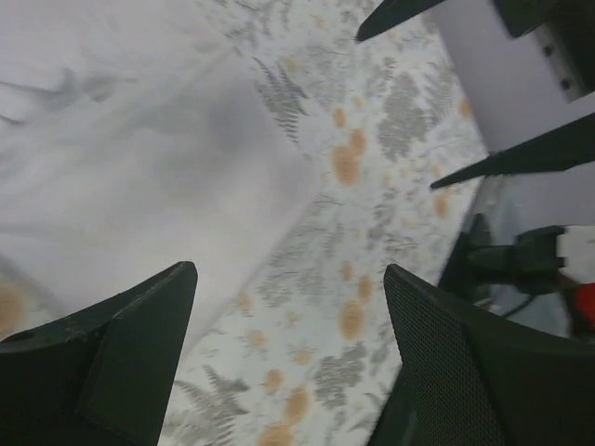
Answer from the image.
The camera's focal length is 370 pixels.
Input: camera to the spot at pixel x=171, y=375 distance pls
In centimeters, please. Write numbers in words.
Output: twelve centimetres
Input: Of the spot at pixel x=296, y=167 and the spot at pixel x=481, y=150, which is a longer way from the camera?
Output: the spot at pixel x=481, y=150
Input: How far back from the lens is the spot at pixel x=480, y=331? In centimeters, please. Write numbers in words.
Output: eight centimetres
Input: From the viewpoint of this shot, is the spot at pixel x=363, y=429 under 30 centimetres away?
Output: nope
Input: Which is nearer to us in this shot, the spot at pixel x=160, y=382 or the spot at pixel x=364, y=323?
Output: the spot at pixel x=160, y=382
Input: Give me the direct distance from the spot at pixel x=171, y=375 to the spot at pixel x=363, y=429. In centimeters, please. Write numbers in words.
Output: thirty-four centimetres
Input: distance from the spot at pixel x=296, y=167 to the spot at pixel x=480, y=331? In centimeters, please. Write numbers in words.
Output: thirty centimetres
